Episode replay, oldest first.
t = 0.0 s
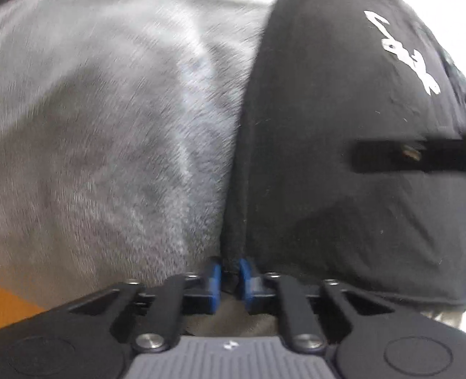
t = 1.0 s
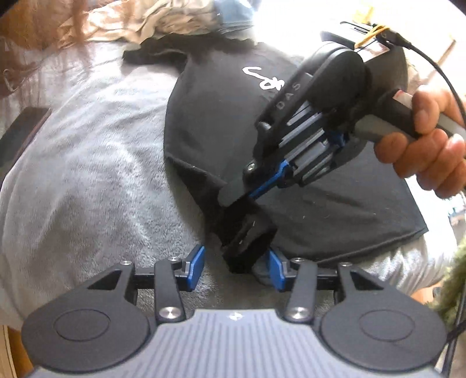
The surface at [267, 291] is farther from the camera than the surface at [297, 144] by 0.056m.
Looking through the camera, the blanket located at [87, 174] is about 0.200m away.
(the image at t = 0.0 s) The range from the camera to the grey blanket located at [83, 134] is 0.141m.
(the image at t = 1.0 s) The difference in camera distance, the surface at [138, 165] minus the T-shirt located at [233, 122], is -0.065m.
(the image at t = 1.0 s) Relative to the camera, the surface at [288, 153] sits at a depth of 0.163m.
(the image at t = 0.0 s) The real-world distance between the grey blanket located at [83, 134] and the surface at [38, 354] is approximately 0.128m.
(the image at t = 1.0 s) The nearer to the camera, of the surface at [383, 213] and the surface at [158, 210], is the surface at [158, 210].
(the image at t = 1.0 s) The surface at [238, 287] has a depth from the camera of 0.200m.
